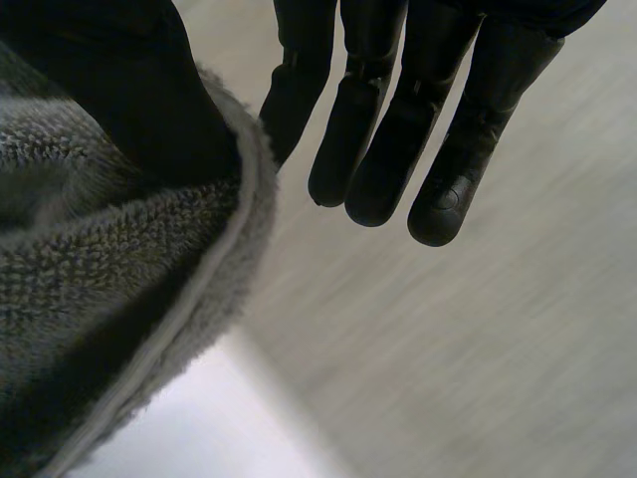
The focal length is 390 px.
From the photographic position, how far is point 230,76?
0.711 metres

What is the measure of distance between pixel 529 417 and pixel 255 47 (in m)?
0.714

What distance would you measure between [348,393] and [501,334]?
0.231 meters

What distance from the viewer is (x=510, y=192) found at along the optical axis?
53.1 cm

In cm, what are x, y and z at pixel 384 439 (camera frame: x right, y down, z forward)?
(9.9, 29.0, 55.5)

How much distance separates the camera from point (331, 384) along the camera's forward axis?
0.588 metres

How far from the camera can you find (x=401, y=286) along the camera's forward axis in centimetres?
56.9

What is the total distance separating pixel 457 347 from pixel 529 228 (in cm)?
18.6

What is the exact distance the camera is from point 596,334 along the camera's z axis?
481mm

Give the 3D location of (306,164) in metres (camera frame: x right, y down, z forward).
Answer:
(-0.014, -0.116, 0.641)

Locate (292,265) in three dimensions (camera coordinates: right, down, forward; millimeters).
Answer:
(-37, 47, 631)

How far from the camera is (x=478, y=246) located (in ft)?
1.766

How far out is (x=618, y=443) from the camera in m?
0.463

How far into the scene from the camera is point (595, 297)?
485 mm

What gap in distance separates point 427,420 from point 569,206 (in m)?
0.343

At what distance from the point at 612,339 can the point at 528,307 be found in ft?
0.321

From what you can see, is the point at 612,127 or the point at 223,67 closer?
the point at 612,127

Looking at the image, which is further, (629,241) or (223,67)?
(223,67)

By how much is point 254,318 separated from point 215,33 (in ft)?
1.741

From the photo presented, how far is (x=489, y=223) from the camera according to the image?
1.760ft
